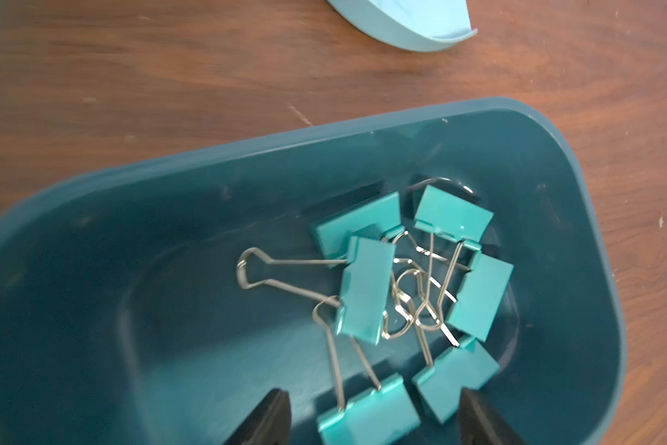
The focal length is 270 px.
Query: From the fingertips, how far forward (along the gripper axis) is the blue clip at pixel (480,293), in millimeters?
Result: 82
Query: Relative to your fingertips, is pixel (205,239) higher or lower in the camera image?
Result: Higher
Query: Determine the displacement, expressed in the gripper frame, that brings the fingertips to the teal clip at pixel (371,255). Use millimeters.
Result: 1 to the right, 9 up, 67 forward
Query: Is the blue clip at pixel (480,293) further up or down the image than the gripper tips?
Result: Up
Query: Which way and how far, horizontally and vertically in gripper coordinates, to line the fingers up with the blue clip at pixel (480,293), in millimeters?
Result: 72 to the right, 27 down
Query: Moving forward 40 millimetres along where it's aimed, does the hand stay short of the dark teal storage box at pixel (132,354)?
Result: No
